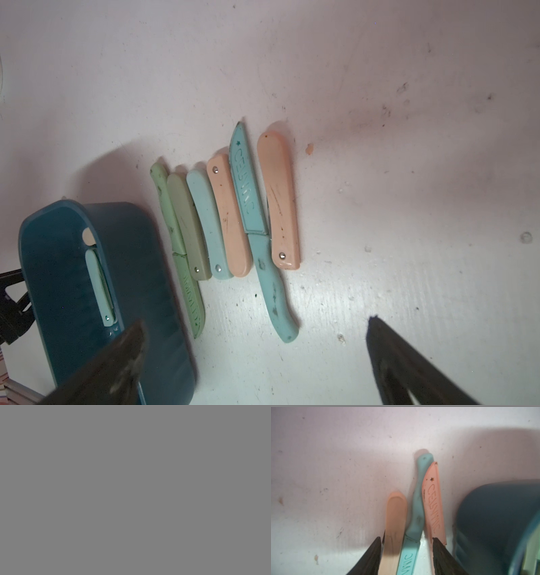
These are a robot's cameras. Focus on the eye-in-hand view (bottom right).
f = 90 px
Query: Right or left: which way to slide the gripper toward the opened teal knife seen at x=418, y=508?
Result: Right
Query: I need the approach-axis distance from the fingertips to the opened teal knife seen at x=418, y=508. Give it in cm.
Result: 1.7 centimeters
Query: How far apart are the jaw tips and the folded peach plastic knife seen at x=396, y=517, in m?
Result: 0.025 meters
